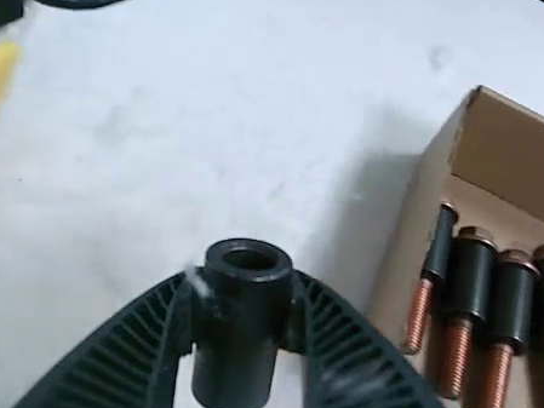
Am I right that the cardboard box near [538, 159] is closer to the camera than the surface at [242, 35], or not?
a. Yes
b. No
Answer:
a
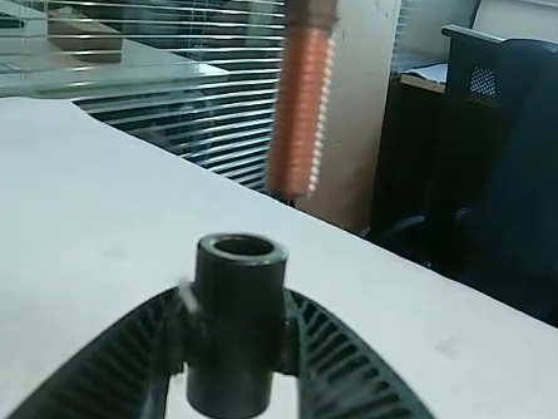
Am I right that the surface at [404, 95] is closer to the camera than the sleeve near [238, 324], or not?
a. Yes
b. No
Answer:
b
